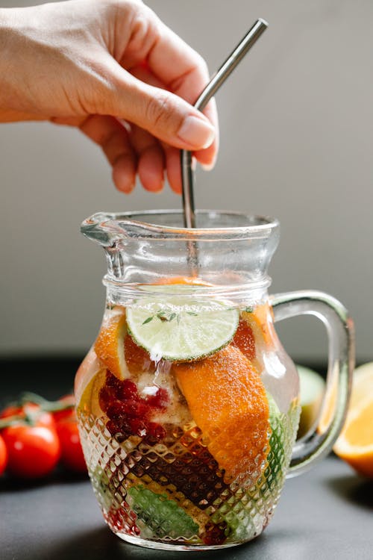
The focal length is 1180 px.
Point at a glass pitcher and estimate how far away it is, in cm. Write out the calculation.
Position in the image: (198, 381)
Opposite edges: (195, 548), (198, 213)
Span in pixels = √((198 − 195)² + (548 − 213)²) = 335 px
Actual span ≈ 14.3 cm
Depth = focal length × actual span ÷ span in pixels = 1180 × 14.3 ÷ 335 = 50.4 cm
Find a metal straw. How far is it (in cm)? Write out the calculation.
Position in the image: (203, 104)
Opposite edges: (185, 225), (259, 18)
Span in pixels = √((259 − 185)² + (225 − 18)²) = 220 px
Actual span ≈ 10.7 cm
Depth = focal length × actual span ÷ span in pixels = 1180 × 10.7 ÷ 220 = 57.4 cm
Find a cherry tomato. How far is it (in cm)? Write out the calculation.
Position in the image: (71, 444)
Opposite edges: (65, 418), (77, 472)
Span in pixels = √((77 − 65)² + (472 − 418)²) = 55 px
Actual span ≈ 3.1 cm
Depth = focal length × actual span ÷ span in pixels = 1180 × 3.1 ÷ 55 = 66.5 cm
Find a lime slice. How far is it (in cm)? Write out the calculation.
Position in the image: (181, 325)
Opposite edges: (127, 325), (236, 325)
Span in pixels = 236 − 127 = 109 px
Actual span ≈ 4.6 cm
Depth = focal length × actual span ÷ span in pixels = 1180 × 4.6 ÷ 109 = 49.8 cm
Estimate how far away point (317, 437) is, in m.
0.560
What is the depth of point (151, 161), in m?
0.692
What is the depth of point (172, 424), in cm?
49.1
